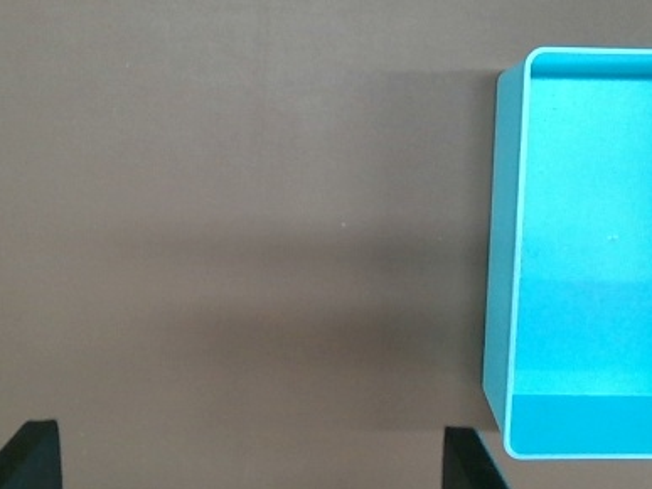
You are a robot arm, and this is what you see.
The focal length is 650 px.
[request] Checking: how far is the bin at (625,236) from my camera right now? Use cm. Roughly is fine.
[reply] That's 61 centimetres.
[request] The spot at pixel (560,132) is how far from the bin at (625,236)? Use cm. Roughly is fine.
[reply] Roughly 12 centimetres.
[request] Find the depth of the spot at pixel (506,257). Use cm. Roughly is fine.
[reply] The depth is 54 centimetres.
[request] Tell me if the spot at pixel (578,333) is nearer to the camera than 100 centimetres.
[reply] Yes.
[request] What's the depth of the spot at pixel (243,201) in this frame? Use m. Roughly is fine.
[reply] It's 0.59 metres away.
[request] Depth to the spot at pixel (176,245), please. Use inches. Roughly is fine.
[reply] Estimated at 23 inches.
